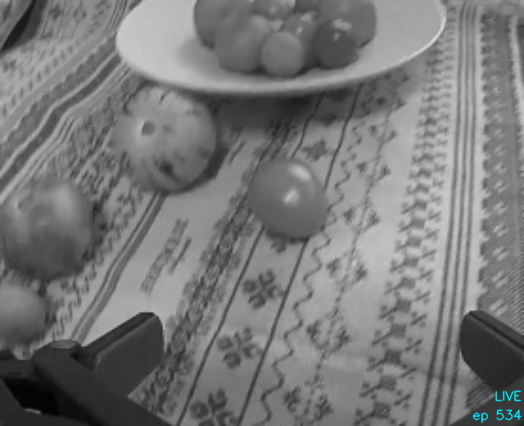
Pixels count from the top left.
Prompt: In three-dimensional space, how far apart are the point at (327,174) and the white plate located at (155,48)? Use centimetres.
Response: 14.2

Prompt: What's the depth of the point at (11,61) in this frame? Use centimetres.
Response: 37.2

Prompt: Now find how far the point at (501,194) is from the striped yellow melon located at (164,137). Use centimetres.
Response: 16.9

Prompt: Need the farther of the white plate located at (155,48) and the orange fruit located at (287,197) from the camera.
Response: white plate

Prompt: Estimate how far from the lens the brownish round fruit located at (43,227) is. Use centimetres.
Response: 18.3

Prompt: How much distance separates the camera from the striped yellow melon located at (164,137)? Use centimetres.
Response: 20.8

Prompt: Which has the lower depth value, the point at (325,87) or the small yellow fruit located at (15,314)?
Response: small yellow fruit located at (15,314)

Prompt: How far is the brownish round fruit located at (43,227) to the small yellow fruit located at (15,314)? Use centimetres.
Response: 4.0

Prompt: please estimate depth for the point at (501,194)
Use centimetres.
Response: 21.1

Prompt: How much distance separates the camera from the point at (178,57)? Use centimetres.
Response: 27.9

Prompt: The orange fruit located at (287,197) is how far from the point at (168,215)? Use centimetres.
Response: 6.6

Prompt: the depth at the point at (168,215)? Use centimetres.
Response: 22.2

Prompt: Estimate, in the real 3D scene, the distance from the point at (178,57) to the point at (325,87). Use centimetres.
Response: 11.7

